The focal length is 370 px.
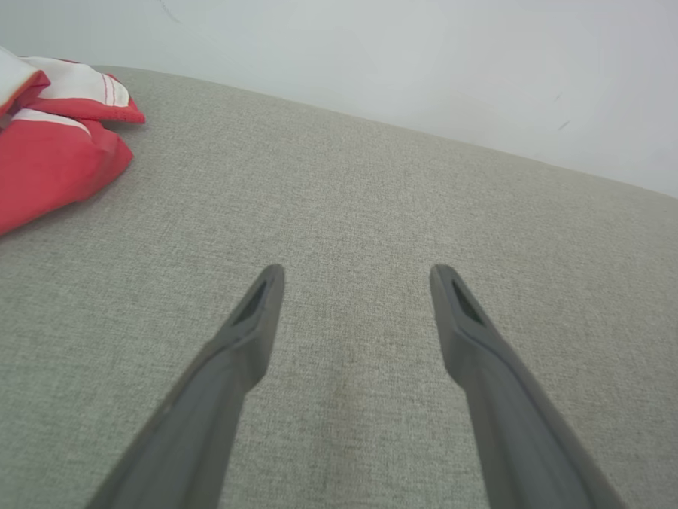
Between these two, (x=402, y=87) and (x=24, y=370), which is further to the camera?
(x=402, y=87)

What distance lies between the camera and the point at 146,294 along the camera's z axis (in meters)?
0.18

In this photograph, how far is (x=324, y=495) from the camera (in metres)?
0.14

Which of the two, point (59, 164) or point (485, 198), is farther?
point (485, 198)

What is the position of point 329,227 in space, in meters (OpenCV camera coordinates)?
(-0.006, -0.017, 0.228)

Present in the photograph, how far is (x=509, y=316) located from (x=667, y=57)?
0.49m

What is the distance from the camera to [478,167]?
33.0cm

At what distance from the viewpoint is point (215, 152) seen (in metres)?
0.26

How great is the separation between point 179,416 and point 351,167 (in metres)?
0.24

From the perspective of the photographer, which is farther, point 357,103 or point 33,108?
point 357,103

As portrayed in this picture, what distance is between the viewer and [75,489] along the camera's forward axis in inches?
5.09

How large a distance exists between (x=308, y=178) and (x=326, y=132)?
0.08 meters

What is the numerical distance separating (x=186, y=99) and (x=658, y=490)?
1.322ft

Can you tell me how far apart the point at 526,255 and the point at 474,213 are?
4.7cm

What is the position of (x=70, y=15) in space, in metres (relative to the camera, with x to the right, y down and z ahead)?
(-0.349, -0.310, 0.454)

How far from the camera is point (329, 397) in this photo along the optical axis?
161 mm

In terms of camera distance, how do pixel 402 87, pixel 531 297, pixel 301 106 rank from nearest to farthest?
pixel 531 297
pixel 301 106
pixel 402 87

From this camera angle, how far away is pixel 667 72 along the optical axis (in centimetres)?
43.8

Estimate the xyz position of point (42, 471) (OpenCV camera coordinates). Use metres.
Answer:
(-0.105, 0.077, 0.130)

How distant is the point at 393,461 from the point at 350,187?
17.4 cm

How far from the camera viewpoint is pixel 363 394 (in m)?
0.16

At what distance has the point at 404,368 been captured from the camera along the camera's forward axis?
175 mm

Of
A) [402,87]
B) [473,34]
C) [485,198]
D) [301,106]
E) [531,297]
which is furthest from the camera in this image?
[402,87]
